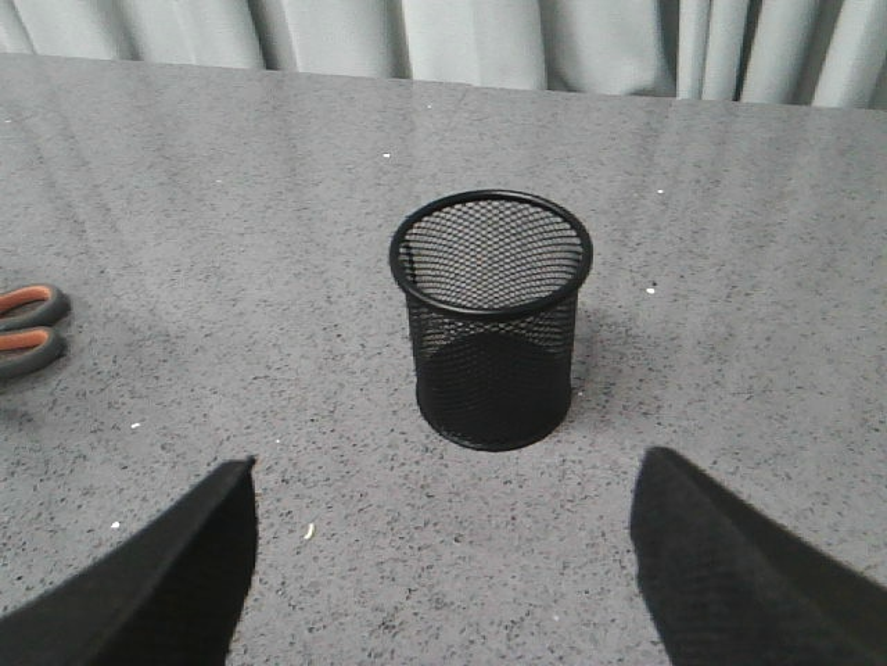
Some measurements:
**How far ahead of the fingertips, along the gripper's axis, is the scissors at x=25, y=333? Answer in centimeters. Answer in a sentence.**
Projected onto the approach axis, the distance from the fingertips to the scissors at x=25, y=333 comes to 27.8 cm.

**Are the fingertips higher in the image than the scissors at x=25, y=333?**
Nope.

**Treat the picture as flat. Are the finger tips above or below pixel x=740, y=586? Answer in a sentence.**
In the picture, the finger tips are above pixel x=740, y=586.

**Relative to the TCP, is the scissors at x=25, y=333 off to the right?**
nope

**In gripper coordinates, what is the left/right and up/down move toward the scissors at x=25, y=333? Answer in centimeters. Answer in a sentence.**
In the gripper's frame, pointing the fingers straight at the scissors at x=25, y=333 calls for a shift of 24.5 cm left and 7.8 cm down.

